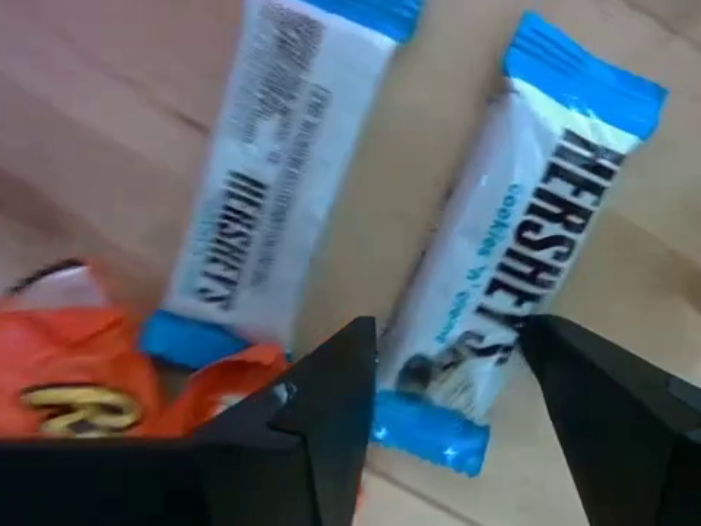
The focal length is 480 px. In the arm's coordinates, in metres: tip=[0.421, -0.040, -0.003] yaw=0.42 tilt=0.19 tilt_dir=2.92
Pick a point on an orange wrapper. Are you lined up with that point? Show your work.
Orange wrapper: at (69, 387)
Where the gripper would land: (469, 340)
Offset right in the image ~ -0.083 m
Offset up in the image ~ -0.006 m
Image right, in the arm's axes = (cos(yaw), sin(yaw)) = (cos(0.42), sin(0.42)) = (0.913, 0.408)
Image up, in the arm's axes = (-sin(yaw), cos(yaw)) = (-0.408, 0.913)
Move = offset right * image right + offset up * image up = -0.083 * (0.913, 0.408) + (-0.006) * (-0.408, 0.913) = (-0.073, -0.039) m
Target = tip + move = (0.421, -0.040) + (-0.073, -0.039) = (0.348, -0.079) m
Distance to move = sqrt((-0.073)**2 + (-0.039)**2) = 0.083 m
Lined up (within 0.02 m)? 0.083 >= 0.02, so no
